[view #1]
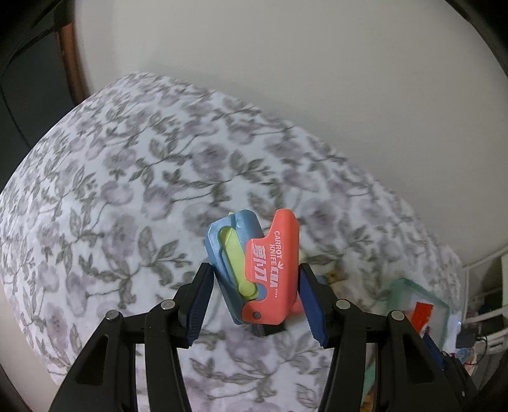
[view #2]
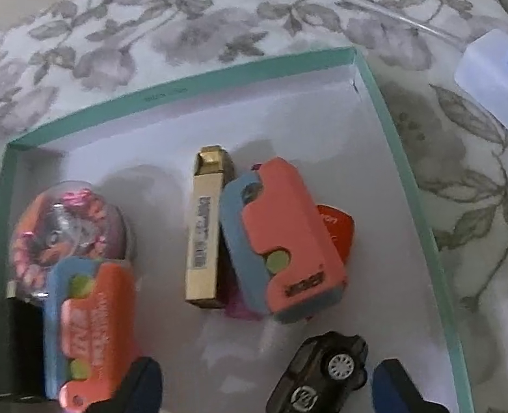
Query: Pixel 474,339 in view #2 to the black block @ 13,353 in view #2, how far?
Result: Measured point to point, pixel 474,339 in view #2 and the black block @ 13,353 in view #2 are 22.3 centimetres apart.
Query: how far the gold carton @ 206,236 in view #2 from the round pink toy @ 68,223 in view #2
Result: The Euclidean distance from the gold carton @ 206,236 in view #2 to the round pink toy @ 68,223 in view #2 measures 7.8 centimetres.
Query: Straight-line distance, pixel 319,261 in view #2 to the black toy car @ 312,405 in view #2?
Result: Measured in 3D, the distance from pixel 319,261 in view #2 to the black toy car @ 312,405 in view #2 is 5.5 centimetres.
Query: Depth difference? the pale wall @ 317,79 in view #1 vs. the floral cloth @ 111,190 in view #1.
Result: Along the optical axis, the pale wall @ 317,79 in view #1 is offset behind the floral cloth @ 111,190 in view #1 by 5.0 centimetres.
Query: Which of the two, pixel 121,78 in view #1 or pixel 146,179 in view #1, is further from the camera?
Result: Of pixel 121,78 in view #1 and pixel 146,179 in view #1, the one sitting further away is pixel 121,78 in view #1.
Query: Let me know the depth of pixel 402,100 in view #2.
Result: Pixel 402,100 in view #2 appears at a camera distance of 22.8 centimetres.
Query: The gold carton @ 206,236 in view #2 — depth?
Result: Measured from the camera, the gold carton @ 206,236 in view #2 is 18.3 centimetres away.
